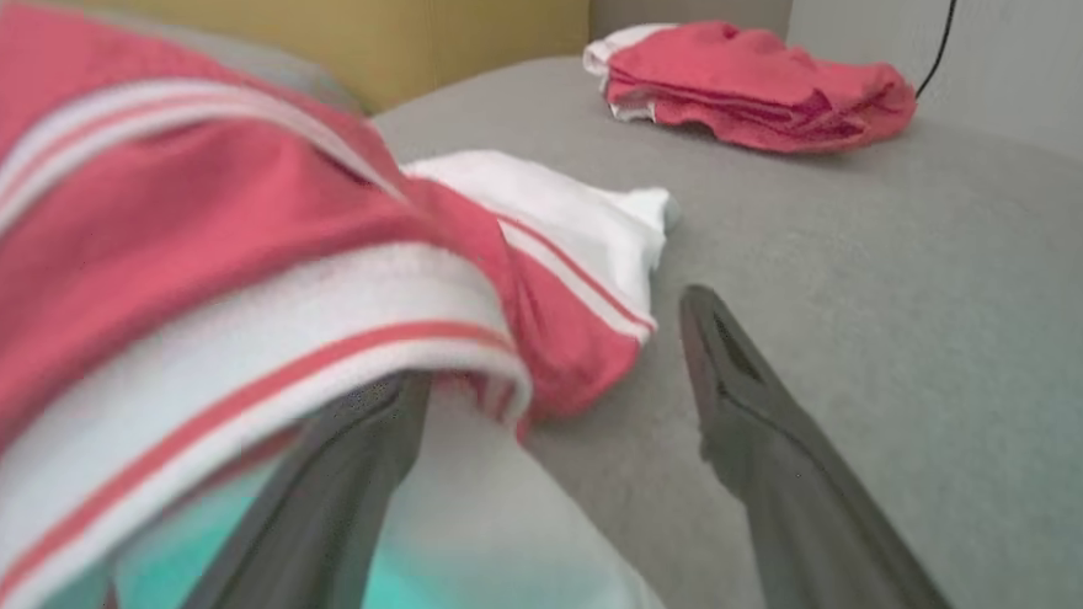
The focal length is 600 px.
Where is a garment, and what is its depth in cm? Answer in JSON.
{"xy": [197, 241], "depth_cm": 9.1}
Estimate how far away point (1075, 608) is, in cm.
13.8
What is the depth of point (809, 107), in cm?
30.7
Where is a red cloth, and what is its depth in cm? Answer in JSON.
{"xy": [778, 100], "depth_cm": 30.9}
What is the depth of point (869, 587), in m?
0.056
